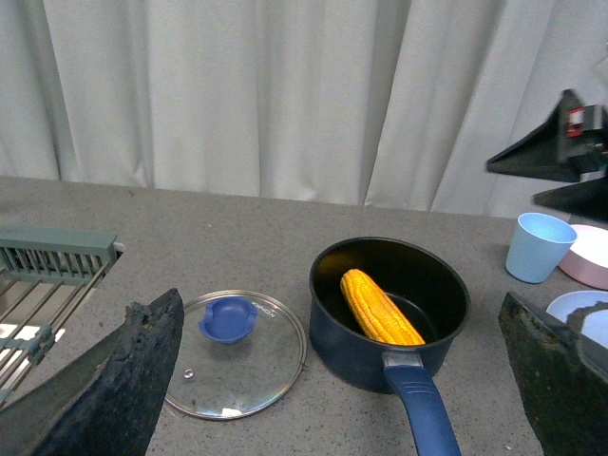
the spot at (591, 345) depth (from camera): 7.5 centimetres
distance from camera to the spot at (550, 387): 8.0 centimetres
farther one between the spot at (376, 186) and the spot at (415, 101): The spot at (376, 186)
